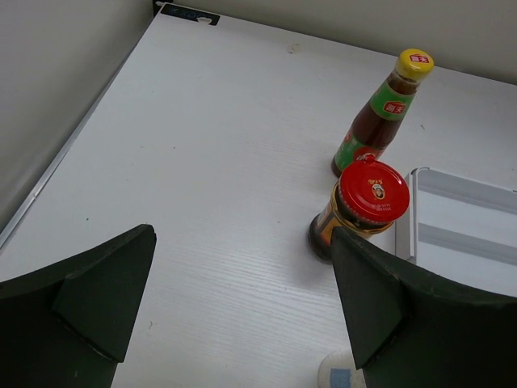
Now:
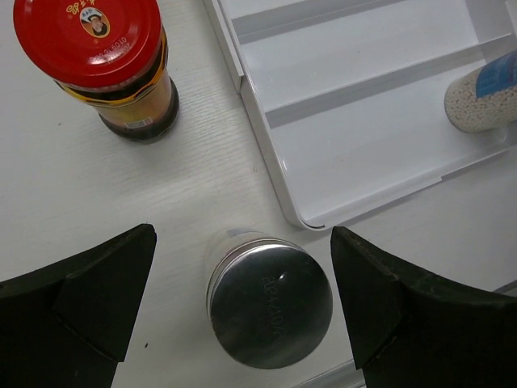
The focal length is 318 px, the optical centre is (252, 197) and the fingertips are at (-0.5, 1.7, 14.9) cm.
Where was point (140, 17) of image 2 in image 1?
[400, 201]
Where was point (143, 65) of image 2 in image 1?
[388, 220]
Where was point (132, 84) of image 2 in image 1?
[376, 225]
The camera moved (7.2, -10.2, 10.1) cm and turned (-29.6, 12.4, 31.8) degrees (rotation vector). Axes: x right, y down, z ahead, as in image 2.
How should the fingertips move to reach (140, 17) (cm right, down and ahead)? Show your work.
Match in image 1: (400, 201)
Lens distortion: small
Without the rotation = (400, 201) rotated by (29.6, -12.4, -31.8) degrees = (274, -39)
Shift in x = 274 − 140 = 134 px
Pixels from centre = 274 − 252 = 22 px
Depth = (focal length × move right − pixels from centre × move ahead) / shift = (318 × 7.2 − 22 × 10.1) / 134 = (2289.6 − 222.2) / 134 = 2067.4 / 134 = 15.4 cm
Right of the camera = (x − centre x) × depth / focal length = (140 − 252) × 15.4 / 318 = -5.4 cm
Down from the camera = (y − centre y) × depth / focal length = (17 − 197) × 15.4 / 318 = -8.7 cm
Offset = (right, down, depth) − fingertips = (-5.4, -8.7, 15.4) − (-0.5, 1.7, 14.9) = (-4.9, -10.4, 0.5) cm
Between the fingers? no
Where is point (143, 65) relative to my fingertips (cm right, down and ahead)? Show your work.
Match in image 1: (388, 220)
Lens distortion: small
Without the rotation = (388, 220) rotated by (29.6, -12.4, -31.8) degrees = (272, -9)
Shift in x = 272 − 143 = 129 px
Pixels from centre = 272 − 252 = 20 px
Depth = (focal length × move right − pixels from centre × move ahead) / shift = (318 × 7.2 − 20 × 10.1) / 129 = (2289.6 − 202) / 129 = 2087.6 / 129 = 16.2 cm
Right of the camera = (x − centre x) × depth / focal length = (143 − 252) × 16.2 / 318 = -5.6 cm
Down from the camera = (y − centre y) × depth / focal length = (65 − 197) × 16.2 / 318 = -6.7 cm
Offset = (right, down, depth) − fingertips = (-5.6, -6.7, 16.2) − (-0.5, 1.7, 14.9) = (-5.1, -8.4, 1.3) cm
Between the fingers? no
